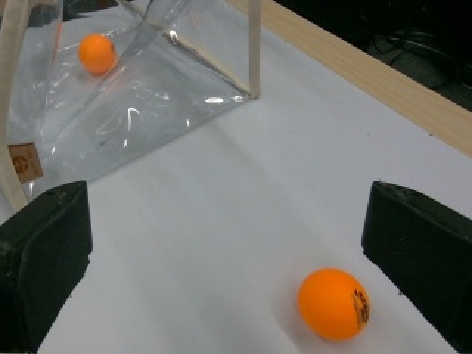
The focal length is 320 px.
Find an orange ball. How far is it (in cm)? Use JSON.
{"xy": [98, 49], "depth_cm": 33.6}
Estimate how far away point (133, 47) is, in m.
0.392
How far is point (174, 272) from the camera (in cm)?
22.2
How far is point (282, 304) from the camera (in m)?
0.209
